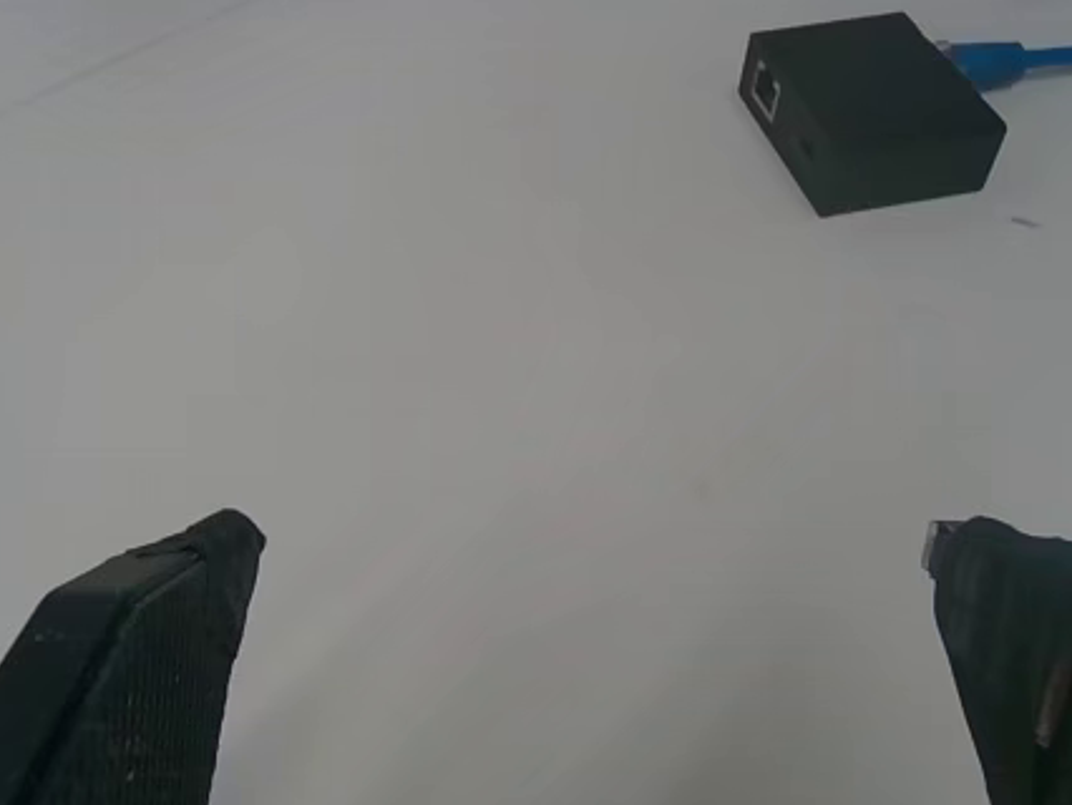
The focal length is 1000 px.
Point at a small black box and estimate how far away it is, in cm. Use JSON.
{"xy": [869, 111], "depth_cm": 23.6}
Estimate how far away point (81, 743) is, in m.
0.064
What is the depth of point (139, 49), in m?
0.301
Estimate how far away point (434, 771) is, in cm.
16.1
